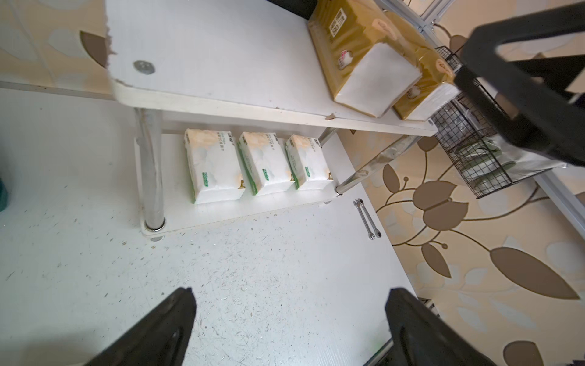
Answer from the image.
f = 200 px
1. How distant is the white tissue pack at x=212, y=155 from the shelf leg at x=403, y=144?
Approximately 400 millimeters.
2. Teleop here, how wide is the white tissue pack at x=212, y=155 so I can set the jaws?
Approximately 90 millimeters.
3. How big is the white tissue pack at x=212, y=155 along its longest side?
Approximately 135 millimeters.
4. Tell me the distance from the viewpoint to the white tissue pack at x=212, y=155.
Approximately 388 millimeters.
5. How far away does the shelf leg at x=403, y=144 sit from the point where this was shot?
Approximately 445 millimeters.
